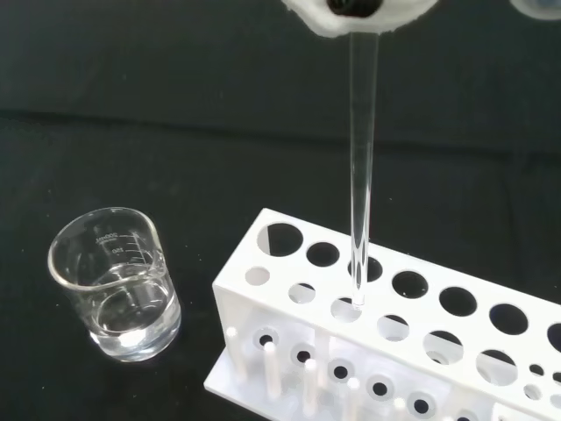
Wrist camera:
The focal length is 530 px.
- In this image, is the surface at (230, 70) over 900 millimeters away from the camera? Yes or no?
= No.
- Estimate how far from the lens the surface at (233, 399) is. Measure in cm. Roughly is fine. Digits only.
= 37
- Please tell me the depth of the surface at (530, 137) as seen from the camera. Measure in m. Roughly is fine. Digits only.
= 0.55
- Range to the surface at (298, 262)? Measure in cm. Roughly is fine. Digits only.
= 34
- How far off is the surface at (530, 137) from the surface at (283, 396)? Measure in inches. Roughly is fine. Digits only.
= 14
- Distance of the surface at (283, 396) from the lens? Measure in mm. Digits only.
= 372
